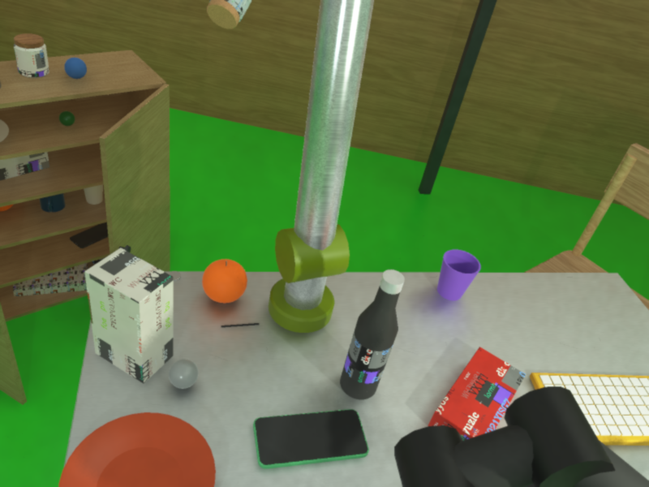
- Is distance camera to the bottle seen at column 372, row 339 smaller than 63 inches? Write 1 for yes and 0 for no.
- 1
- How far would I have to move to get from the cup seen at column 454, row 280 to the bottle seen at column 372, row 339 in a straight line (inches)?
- ~12.6 inches.
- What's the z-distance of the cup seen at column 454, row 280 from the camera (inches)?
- ~41.0 inches.
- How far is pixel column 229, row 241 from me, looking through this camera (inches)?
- ~89.2 inches.
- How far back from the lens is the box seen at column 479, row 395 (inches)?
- ~34.0 inches.
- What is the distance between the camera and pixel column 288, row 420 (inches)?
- ~31.8 inches.
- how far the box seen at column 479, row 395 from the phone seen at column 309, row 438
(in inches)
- ~10.7 inches.
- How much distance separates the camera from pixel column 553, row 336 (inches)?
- ~41.4 inches.
